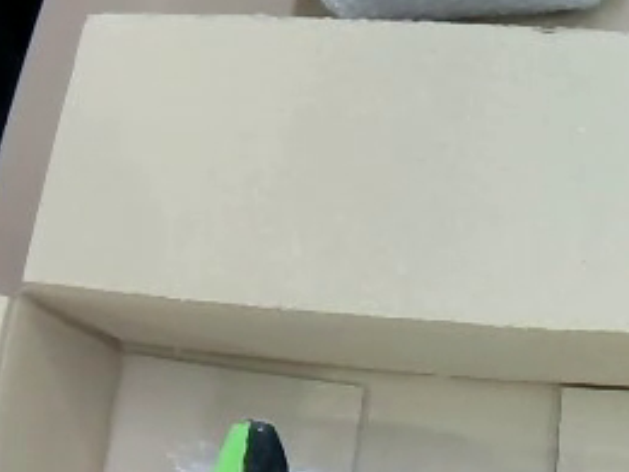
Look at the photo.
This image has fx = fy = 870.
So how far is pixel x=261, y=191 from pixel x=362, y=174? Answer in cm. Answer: About 3.9 centimeters
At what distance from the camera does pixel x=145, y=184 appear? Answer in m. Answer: About 0.342 meters
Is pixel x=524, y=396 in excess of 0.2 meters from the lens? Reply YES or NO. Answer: YES
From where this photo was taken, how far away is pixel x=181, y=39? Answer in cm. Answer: About 35.8 centimeters
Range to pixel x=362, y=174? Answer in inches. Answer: About 12.8 inches
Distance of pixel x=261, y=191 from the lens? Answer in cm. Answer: About 33.0 centimeters
